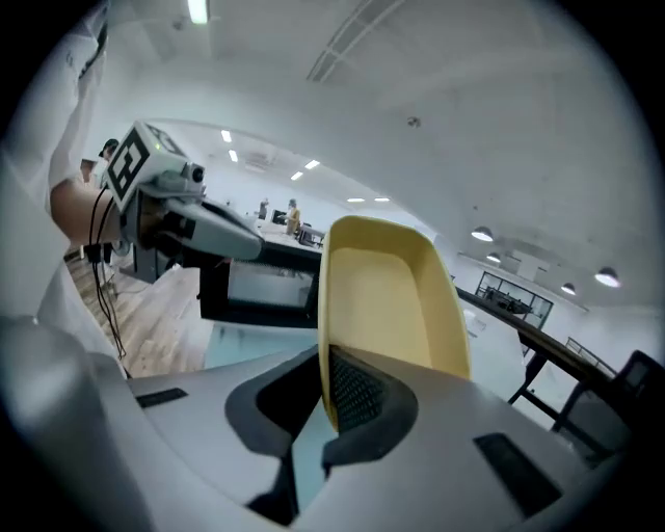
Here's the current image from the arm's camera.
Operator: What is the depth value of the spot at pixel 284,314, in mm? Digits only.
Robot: 431
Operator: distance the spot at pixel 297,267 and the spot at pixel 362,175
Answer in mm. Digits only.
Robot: 3110
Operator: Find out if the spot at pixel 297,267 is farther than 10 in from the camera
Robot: yes
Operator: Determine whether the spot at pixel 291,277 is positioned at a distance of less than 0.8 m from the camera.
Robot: yes
